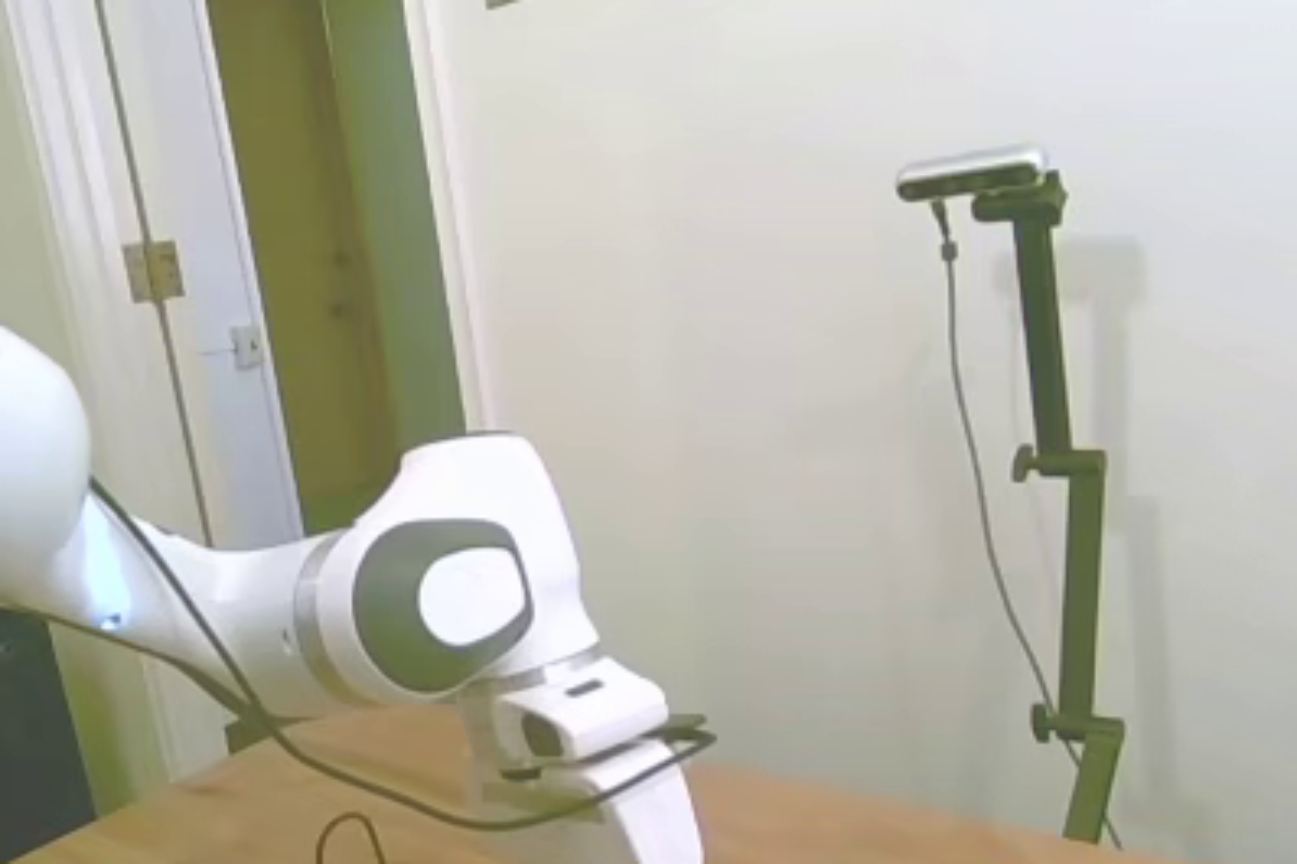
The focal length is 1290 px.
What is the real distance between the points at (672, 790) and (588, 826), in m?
0.055
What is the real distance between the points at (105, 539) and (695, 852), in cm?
33.0
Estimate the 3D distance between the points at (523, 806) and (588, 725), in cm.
11.9
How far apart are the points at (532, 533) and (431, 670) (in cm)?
10.8
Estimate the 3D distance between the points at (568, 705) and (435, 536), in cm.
11.6
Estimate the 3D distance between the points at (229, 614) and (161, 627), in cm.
3.8
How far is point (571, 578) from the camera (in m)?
0.707
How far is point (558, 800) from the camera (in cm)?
71.0
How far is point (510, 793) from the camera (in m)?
0.761
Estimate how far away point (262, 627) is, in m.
0.656
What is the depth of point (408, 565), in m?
0.612
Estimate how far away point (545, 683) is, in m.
0.688
